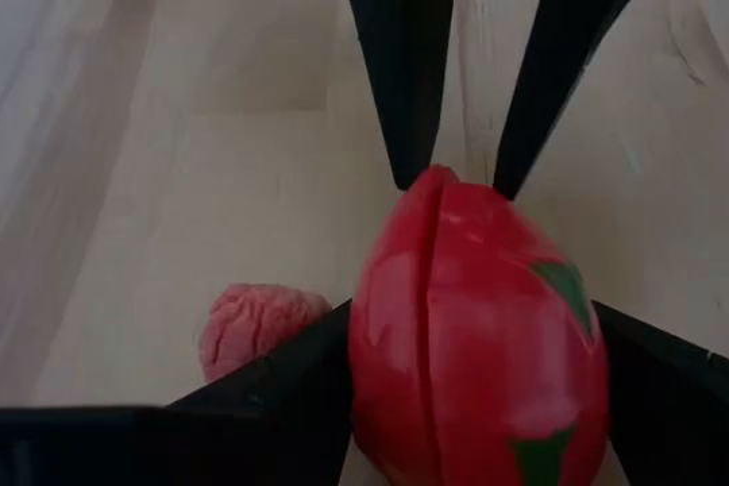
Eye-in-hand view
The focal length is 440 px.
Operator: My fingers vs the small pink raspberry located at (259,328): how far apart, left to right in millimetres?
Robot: left 46 millimeters
